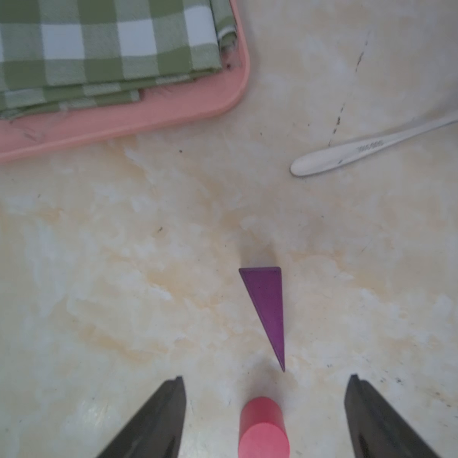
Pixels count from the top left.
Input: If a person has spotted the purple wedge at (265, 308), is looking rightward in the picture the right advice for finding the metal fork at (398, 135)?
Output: Yes
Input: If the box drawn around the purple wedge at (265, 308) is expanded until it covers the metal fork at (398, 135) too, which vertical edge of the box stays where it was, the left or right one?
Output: Left
